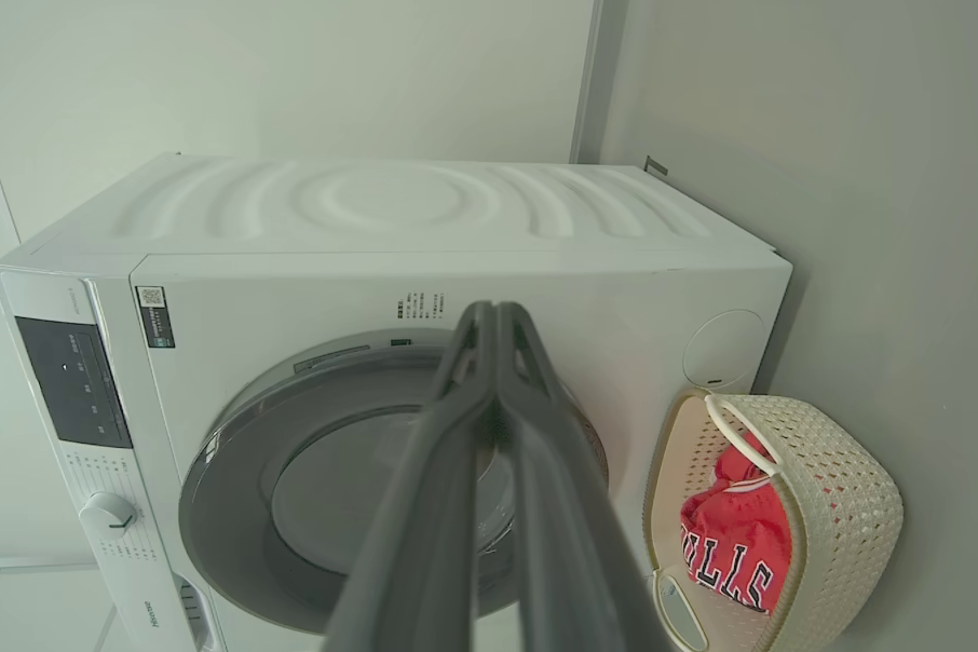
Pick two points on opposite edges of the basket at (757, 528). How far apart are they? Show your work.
True span ≈ 26.1 cm
Edge pixels: (645, 520), (896, 538)
Span in pixels = √((896 - 645)² + (538 - 520)²) = 252 px
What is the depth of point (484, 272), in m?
0.522
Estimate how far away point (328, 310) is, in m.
0.514
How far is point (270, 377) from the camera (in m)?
0.537
